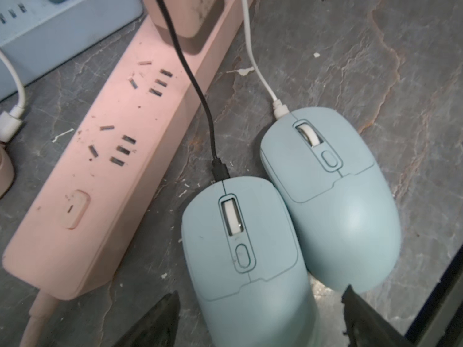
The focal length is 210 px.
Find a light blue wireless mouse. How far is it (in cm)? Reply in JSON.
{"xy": [317, 159], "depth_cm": 11.2}
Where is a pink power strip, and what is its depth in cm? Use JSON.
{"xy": [72, 238], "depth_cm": 10.4}
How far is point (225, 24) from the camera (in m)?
0.14
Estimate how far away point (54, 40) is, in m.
0.14
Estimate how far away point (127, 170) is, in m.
0.11
